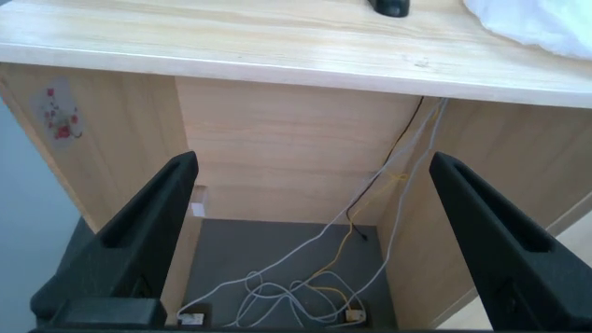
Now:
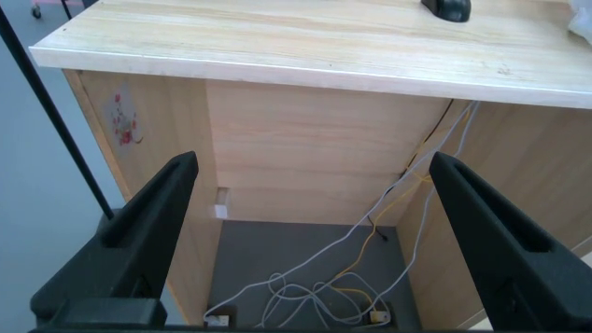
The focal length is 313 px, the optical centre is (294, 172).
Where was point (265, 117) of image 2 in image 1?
[237, 114]
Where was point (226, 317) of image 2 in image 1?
[201, 315]
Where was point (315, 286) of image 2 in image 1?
[291, 285]
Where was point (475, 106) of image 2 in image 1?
[444, 104]
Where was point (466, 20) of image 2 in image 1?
[405, 15]
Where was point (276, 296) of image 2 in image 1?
[252, 294]
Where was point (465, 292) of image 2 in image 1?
[435, 290]
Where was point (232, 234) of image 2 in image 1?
[210, 233]
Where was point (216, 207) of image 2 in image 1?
[192, 205]
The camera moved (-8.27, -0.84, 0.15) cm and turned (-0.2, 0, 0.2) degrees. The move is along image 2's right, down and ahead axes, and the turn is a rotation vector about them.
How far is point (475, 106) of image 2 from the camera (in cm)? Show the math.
Same point in image 1: (444, 104)
Lens distortion: small
Without the rotation = (444, 104) rotated by (0.2, 0, -0.2) degrees = (444, 102)
Shift in x = 444 - 475 = -31 px
Pixels from centre = 444 - 294 = 150 px
Depth = (focal length · move right - pixels from centre · move ahead) / shift = (313 · (-8.27) - 150 · 0.15) / (-31) = (-2588.51 - 22.5) / (-31) = -2611.01 / (-31) = 84.2 cm
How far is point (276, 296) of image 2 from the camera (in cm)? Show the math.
Same point in image 1: (252, 294)
Lens distortion: small
Without the rotation = (252, 294) rotated by (0.2, 0, -0.2) degrees = (252, 293)
Shift in x = 252 - 276 = -24 px
Pixels from centre = 252 - 294 = -42 px
Depth = (focal length · move right - pixels from centre · move ahead) / shift = (313 · (-8.27) - (-42) · 0.15) / (-24) = (-2588.51 - (-6.3)) / (-24) = -2582.21 / (-24) = 107.6 cm
